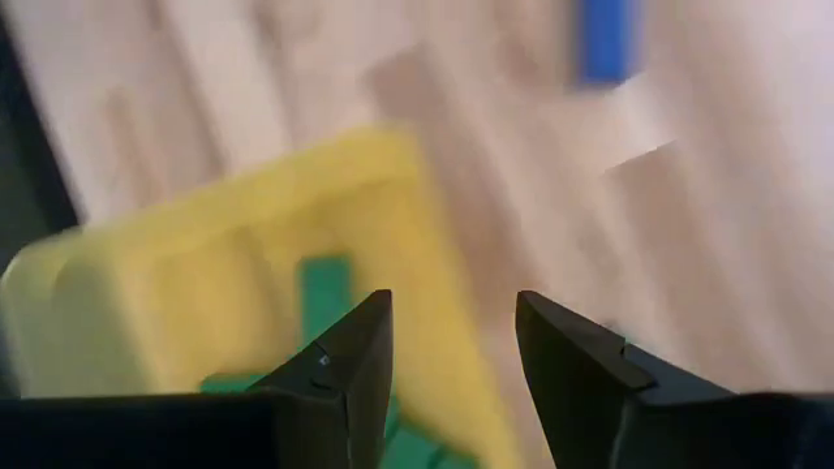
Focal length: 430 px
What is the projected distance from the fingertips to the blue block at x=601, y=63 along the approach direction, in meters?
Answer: 0.124
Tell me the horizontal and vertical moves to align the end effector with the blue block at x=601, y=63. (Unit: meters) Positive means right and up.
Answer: [0.073, 0.061]
